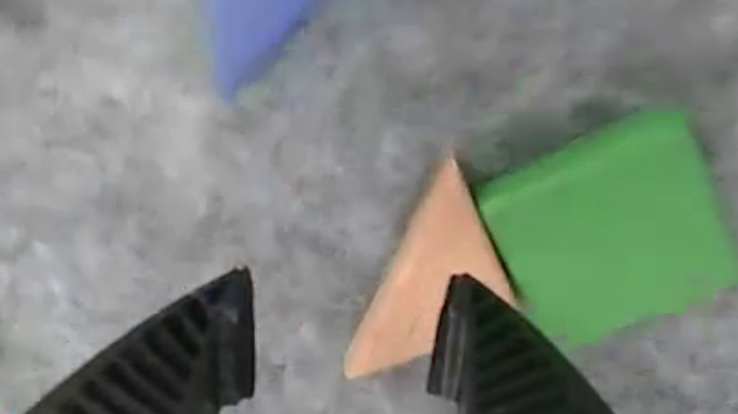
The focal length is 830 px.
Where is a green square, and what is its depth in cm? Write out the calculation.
Pixel: (610, 239)
Edge pixels: (513, 277), (713, 187)
Span in the image = sqrt((713 - 513)**2 + (277 - 187)**2) = 219 px
Real span ~ 3.6 cm
Distance from the camera = focal length * real span / span in the image = 830 * 3.6 / 219 = 13.6 cm
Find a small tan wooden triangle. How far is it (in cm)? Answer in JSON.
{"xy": [444, 244], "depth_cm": 14.8}
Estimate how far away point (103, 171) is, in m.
0.15
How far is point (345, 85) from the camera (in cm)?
14.1
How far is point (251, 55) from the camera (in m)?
0.14
